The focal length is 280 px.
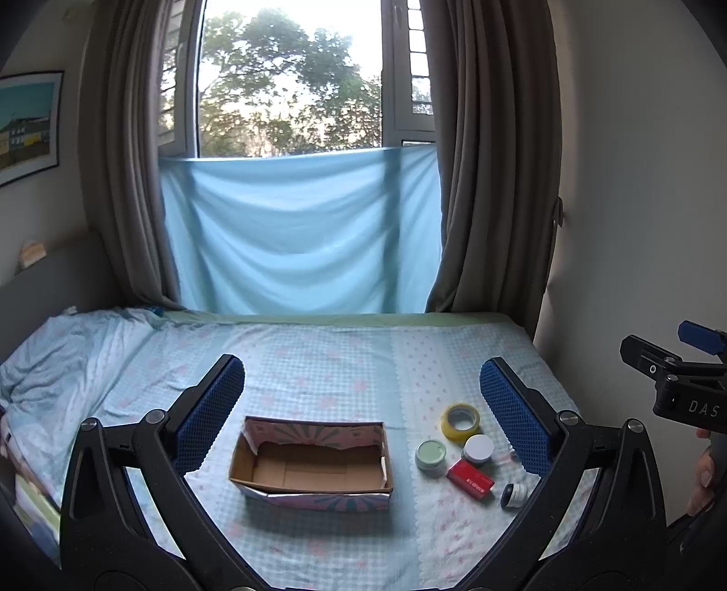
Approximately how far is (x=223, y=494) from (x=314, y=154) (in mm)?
1162

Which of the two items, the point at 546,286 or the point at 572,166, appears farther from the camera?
the point at 546,286

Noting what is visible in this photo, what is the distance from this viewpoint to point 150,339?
2.917 feet

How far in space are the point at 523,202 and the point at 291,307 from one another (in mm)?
1115

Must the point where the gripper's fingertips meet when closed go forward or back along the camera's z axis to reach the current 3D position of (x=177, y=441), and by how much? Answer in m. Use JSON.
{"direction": "back", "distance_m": 0.068}

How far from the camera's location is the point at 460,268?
1.008 metres

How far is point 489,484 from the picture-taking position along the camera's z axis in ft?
1.381

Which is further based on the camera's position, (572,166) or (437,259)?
(437,259)

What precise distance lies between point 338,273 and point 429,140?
69.5 centimetres

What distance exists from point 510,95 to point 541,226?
1.655ft

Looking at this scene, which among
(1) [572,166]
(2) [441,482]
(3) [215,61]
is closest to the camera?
(2) [441,482]

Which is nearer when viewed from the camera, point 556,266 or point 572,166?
point 572,166

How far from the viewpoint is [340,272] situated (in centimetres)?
124.1

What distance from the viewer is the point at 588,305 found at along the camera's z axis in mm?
736

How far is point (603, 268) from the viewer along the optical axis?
0.660 metres

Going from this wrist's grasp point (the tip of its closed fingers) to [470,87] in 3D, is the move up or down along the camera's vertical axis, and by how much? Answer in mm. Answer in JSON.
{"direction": "up", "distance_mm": 652}

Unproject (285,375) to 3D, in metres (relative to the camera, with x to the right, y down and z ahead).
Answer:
(-0.240, 0.294, 0.792)

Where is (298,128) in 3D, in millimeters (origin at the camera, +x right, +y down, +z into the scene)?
(-275, -626, 1027)

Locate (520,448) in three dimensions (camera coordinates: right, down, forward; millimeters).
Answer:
(57, 62, 77)

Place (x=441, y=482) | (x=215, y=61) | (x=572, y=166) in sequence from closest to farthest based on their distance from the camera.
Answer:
(x=441, y=482), (x=572, y=166), (x=215, y=61)

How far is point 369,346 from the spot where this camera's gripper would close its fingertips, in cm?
80.7

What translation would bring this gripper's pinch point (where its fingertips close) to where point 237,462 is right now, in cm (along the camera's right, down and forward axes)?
(-26.0, 34.2, 30.9)

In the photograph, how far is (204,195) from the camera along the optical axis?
3.565 feet

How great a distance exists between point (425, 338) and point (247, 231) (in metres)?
0.870

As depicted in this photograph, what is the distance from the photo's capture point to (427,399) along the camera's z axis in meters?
0.700

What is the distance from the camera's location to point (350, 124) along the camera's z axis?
1.028m

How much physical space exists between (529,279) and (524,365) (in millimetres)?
399
